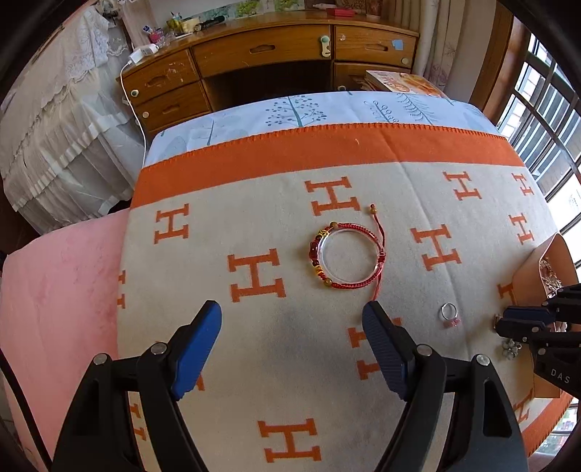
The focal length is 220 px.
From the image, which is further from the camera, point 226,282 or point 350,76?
point 350,76

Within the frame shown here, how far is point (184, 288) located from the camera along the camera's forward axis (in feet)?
0.624

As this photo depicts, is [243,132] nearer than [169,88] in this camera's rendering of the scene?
Yes

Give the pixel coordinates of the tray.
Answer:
(537,261)

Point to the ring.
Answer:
(448,314)

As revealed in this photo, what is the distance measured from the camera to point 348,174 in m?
0.223

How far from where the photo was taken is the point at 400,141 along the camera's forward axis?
0.786ft

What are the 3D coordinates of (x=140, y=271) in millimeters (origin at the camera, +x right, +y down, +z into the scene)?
(-160, 27, 201)

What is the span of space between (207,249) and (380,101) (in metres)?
0.339

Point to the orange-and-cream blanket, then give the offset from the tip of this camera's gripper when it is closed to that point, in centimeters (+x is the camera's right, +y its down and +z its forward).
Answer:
(254,203), offset (-3.5, -7.8, 8.9)

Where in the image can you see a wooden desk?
(268, 50)

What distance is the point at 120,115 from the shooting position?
65.3cm

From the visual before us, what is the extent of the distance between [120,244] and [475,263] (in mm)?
590

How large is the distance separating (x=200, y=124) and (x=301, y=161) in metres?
0.193

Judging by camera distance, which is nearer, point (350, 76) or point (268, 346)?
point (268, 346)

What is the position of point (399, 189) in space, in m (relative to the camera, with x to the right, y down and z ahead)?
(0.117, -0.060, 0.210)

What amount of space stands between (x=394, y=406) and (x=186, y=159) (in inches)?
14.04

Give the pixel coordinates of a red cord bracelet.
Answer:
(315, 250)

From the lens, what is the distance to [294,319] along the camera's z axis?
17.1 cm

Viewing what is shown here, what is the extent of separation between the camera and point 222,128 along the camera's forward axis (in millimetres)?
282

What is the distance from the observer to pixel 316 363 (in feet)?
0.510

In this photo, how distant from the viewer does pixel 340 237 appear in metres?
0.195

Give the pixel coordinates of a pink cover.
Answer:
(54, 290)
